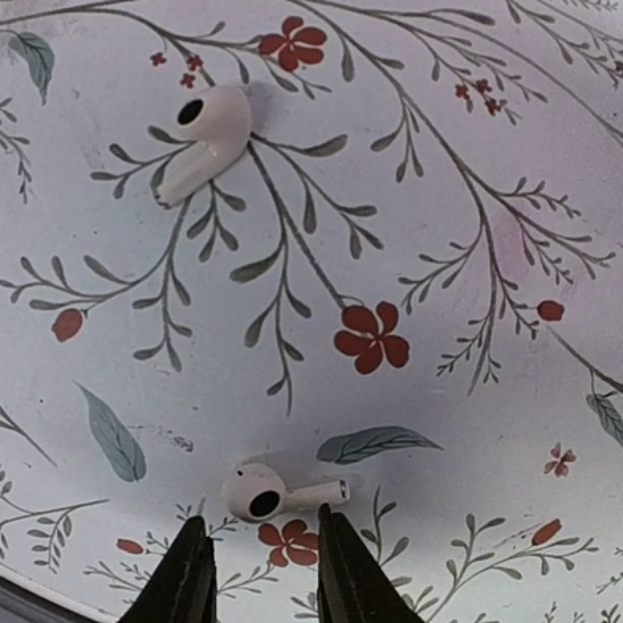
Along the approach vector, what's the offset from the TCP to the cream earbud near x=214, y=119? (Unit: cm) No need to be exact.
3 cm.

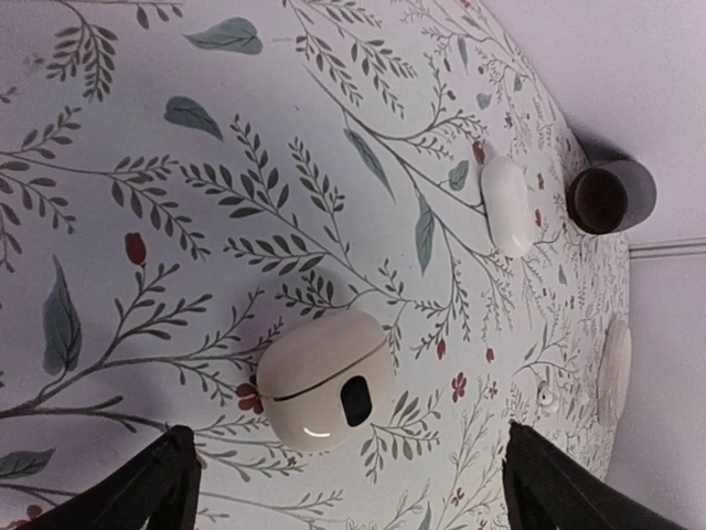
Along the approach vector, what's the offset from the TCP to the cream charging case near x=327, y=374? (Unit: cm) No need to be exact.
3 cm.

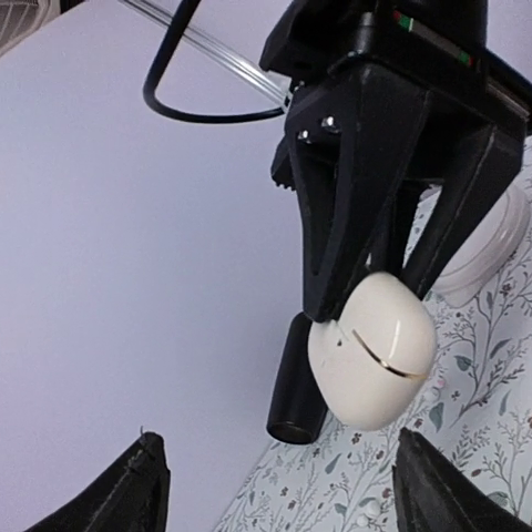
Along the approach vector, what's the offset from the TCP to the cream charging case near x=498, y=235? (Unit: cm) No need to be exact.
29 cm.

